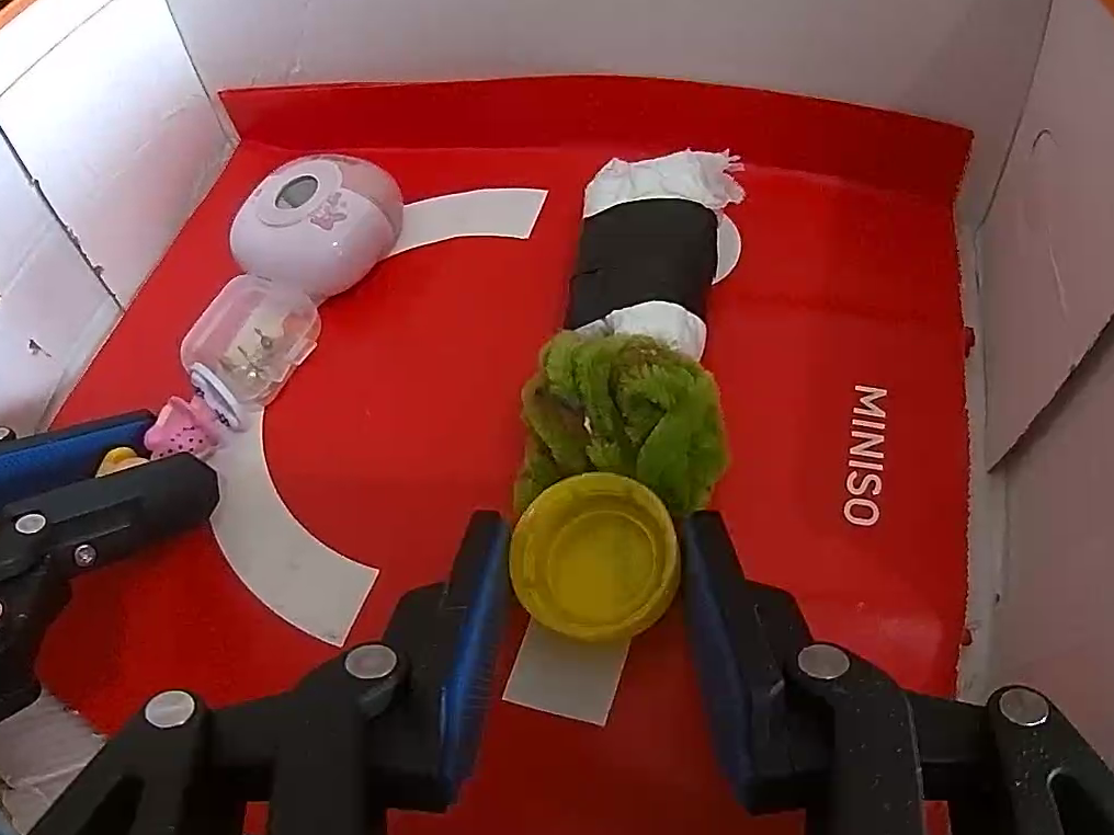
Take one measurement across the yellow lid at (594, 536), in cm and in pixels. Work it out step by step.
Physical size ~ 3.0 cm
Edge pixels: (594, 472), (594, 641)
Size in the image = 641 - 472 = 169 px
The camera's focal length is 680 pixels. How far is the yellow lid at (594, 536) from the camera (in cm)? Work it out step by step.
Depth = focal length * physical size / size in the image = 680 * 3.0 / 169 = 12.1 cm
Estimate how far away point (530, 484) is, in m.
0.133
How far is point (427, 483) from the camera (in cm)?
14.6
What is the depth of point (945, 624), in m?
0.111
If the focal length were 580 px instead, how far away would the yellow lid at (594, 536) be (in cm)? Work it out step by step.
Depth = focal length * physical size / size in the image = 580 * 3.0 / 169 = 10.3 cm
